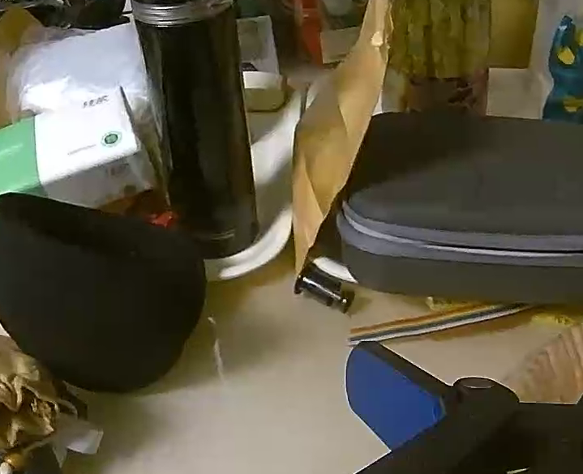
- what is distance of pixel (27, 453) to the camera
(in inches)
- 11.5 in or so.
- Depth of pixel (403, 338) from the viewer? (in inches)
- Around 15.8 in.
- hey which is further back, pixel (328, 4) or pixel (23, 273)
- Pixel (328, 4) is more distant.
